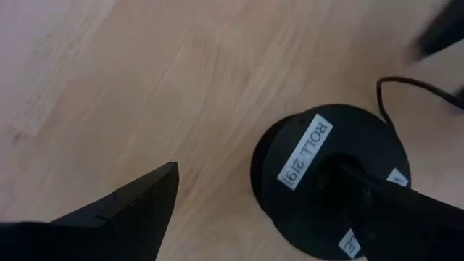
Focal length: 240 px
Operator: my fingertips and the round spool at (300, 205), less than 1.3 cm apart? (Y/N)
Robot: N.
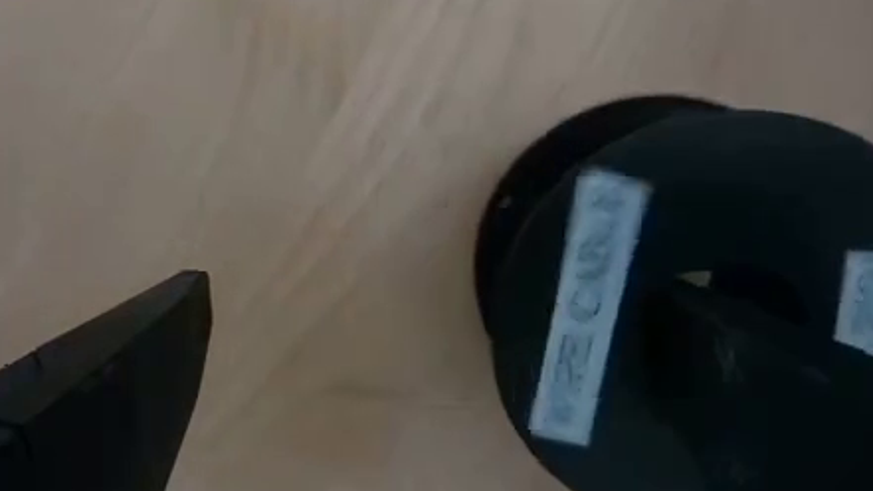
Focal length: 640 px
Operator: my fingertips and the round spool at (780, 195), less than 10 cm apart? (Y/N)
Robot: Y.
